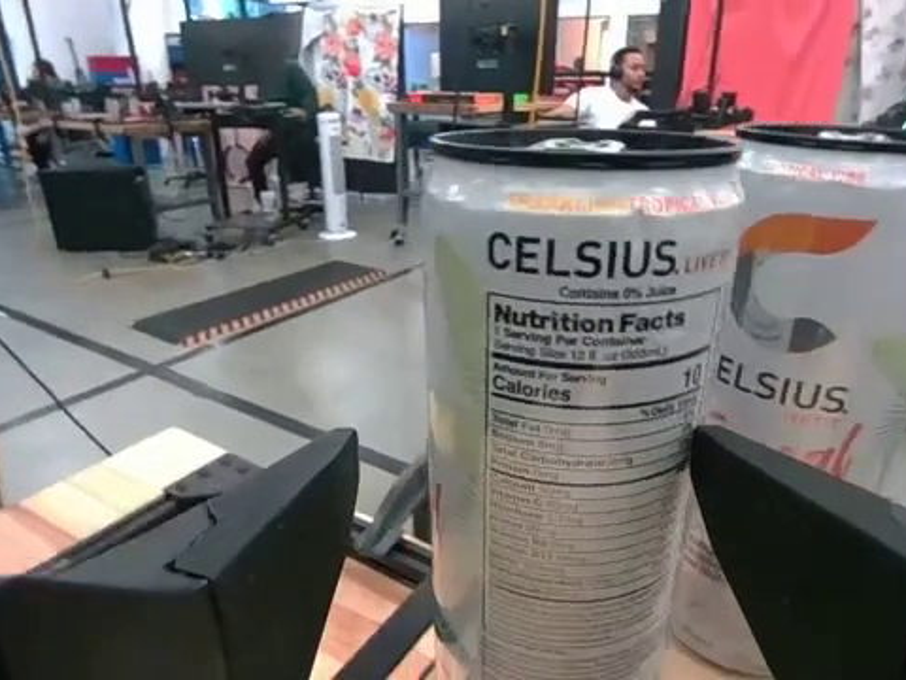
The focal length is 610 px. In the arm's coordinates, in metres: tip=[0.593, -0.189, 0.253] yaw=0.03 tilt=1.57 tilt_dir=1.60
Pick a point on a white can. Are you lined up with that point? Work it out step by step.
White can: at (578, 395)
Where the gripper would land, going straight down: (533, 448)
Gap right in the picture ~ 0.006 m
Gap up in the picture ~ -0.010 m, ignoring height (the point only appears above the landing spot because of the viewpoint)
Picture right, in the arm's axes = (cos(yaw), sin(yaw)) = (cos(0.03), sin(0.03)) = (1.000, 0.030)
Picture up, in the arm's axes = (-sin(yaw), cos(yaw)) = (-0.030, 1.000)
Move = gap right * picture right + gap up * picture up = 0.006 * (1.000, 0.030) + (-0.010) * (-0.030, 1.000) = (0.006, -0.010) m
Goal = tip + move = (0.593, -0.189) + (0.006, -0.010) = (0.599, -0.199) m
Length of the move = sqrt(0.006**2 + (-0.010)**2) = 0.012 m
Lined up (within 0.02 m)? 0.012 < 0.02, so yes
